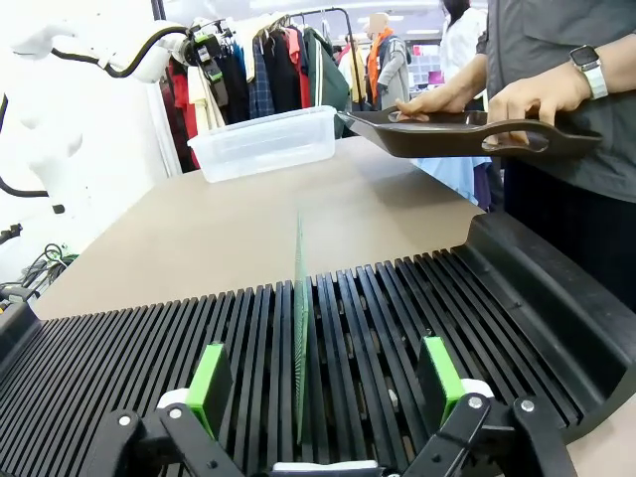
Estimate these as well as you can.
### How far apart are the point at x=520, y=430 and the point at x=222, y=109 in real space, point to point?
205.5 cm

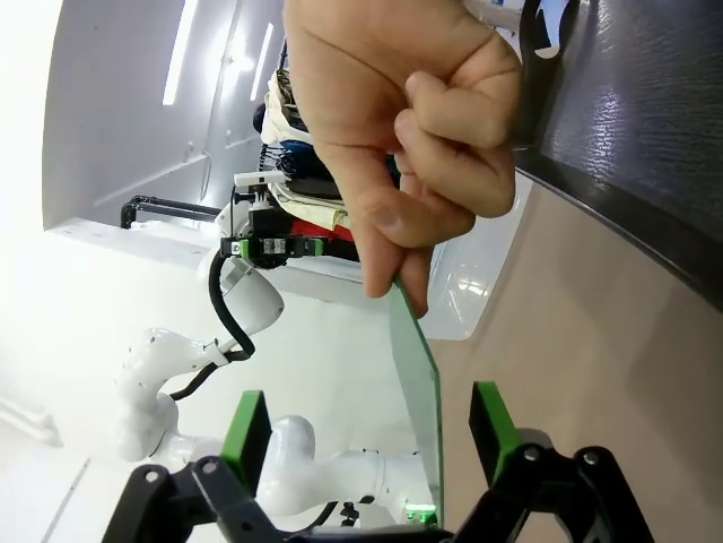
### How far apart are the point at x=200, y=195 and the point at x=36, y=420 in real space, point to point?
273.0 cm

